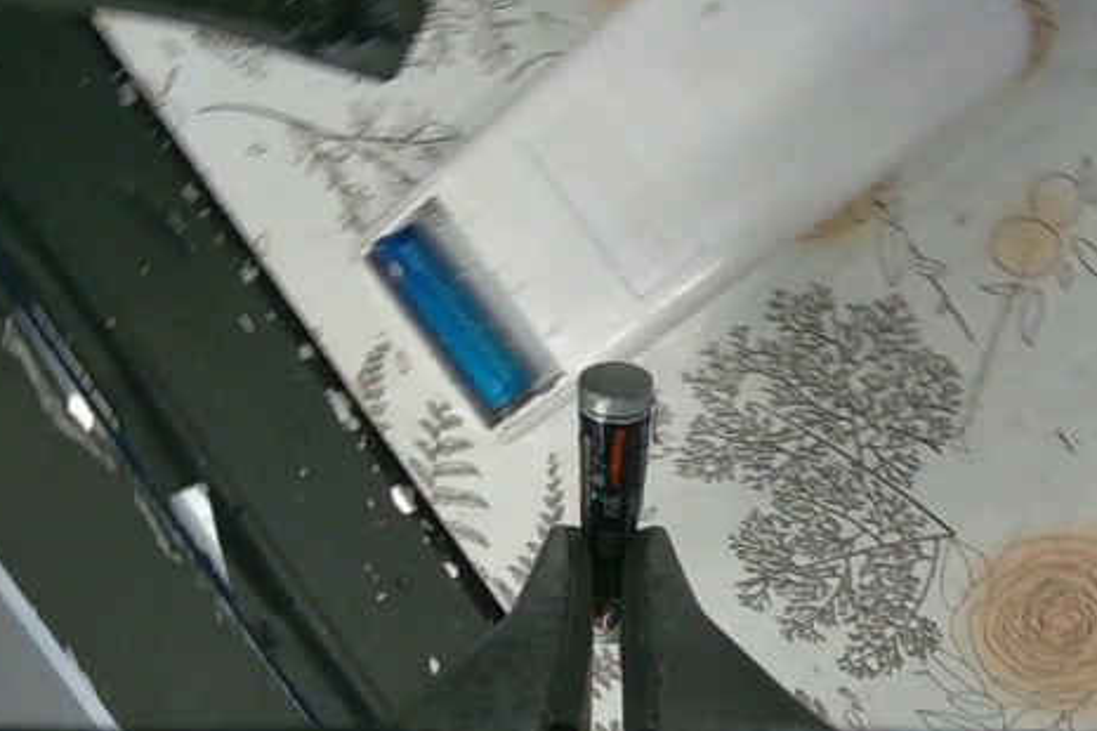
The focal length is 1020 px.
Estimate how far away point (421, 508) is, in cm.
24.4
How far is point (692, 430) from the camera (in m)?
0.220
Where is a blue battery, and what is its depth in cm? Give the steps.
Location: (428, 284)
Endpoints: (391, 233), (517, 405)
Size in pixels = sqrt((517 - 391)^2 + (405 - 233)^2) = 213 px
Real size: about 4.4 cm
Distance = focal length * real size / size in pixels = 1020 * 4.4 / 213 = 21.1 cm
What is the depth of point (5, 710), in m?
0.297
